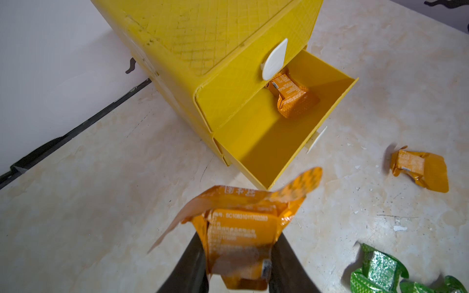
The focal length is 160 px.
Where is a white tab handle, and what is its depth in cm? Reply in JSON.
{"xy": [274, 59], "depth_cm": 16.8}
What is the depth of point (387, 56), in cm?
40.4
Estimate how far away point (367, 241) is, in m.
0.268
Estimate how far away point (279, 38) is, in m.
0.166
